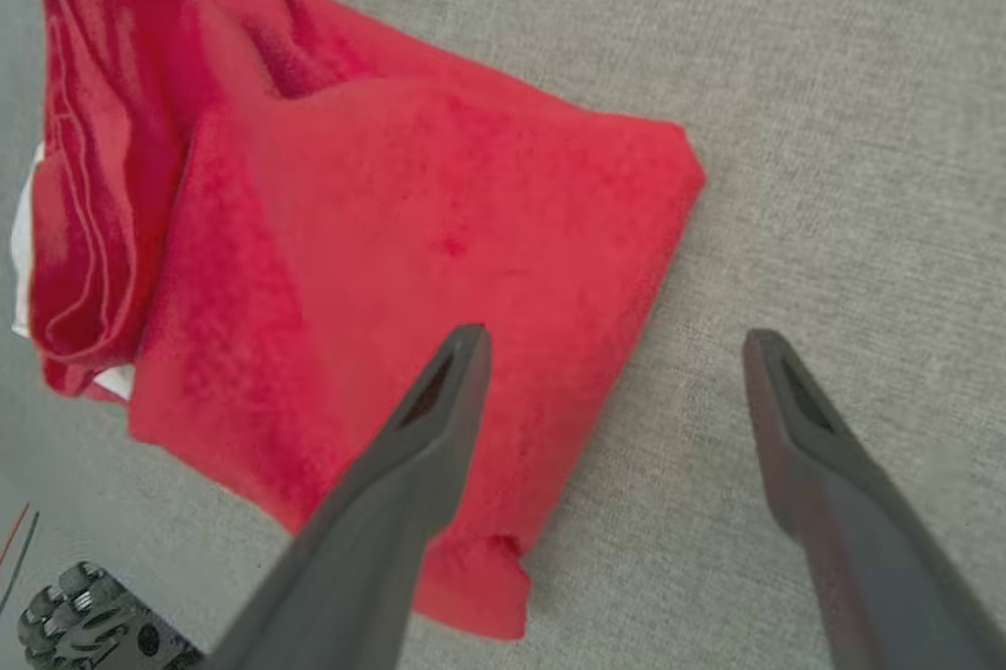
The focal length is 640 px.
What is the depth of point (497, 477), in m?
0.156
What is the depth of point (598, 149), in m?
0.155
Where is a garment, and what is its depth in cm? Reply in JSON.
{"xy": [385, 249], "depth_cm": 16.8}
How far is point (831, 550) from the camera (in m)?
0.075
